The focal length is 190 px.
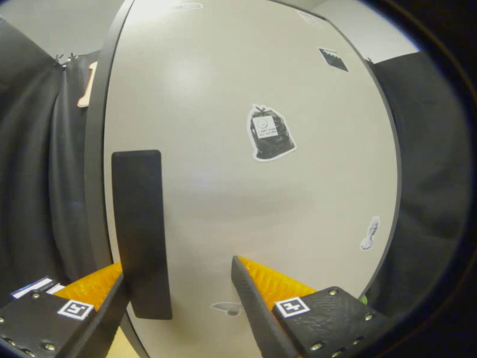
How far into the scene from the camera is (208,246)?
160mm

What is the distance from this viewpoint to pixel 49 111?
525mm

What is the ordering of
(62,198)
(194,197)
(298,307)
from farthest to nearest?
(62,198) > (194,197) > (298,307)

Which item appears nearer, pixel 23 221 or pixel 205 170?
pixel 205 170

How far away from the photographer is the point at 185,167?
0.534 ft

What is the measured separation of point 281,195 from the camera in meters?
0.181

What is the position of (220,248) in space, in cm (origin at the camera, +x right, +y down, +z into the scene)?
(-1.3, 7.0, 16.3)

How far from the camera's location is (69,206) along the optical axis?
0.550m

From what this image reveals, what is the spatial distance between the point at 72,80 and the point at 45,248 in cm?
92.8

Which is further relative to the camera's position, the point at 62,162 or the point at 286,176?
the point at 62,162

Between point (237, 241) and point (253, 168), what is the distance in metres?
0.076

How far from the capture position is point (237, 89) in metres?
0.183

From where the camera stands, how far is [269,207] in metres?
0.177

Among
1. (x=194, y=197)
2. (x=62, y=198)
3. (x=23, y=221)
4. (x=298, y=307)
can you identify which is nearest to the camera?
(x=298, y=307)

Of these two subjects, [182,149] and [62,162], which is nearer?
[182,149]

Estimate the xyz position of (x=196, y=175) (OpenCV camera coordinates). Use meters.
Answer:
(-0.035, -0.004, 0.164)

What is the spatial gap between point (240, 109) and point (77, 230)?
791mm

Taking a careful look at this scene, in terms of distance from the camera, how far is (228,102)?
0.179 metres

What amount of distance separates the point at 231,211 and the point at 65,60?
1.260 meters

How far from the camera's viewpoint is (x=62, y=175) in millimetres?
552

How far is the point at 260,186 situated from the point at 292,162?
0.044 m

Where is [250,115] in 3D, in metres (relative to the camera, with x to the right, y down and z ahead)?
(0.014, -0.071, 0.183)

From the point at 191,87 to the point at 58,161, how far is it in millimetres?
779
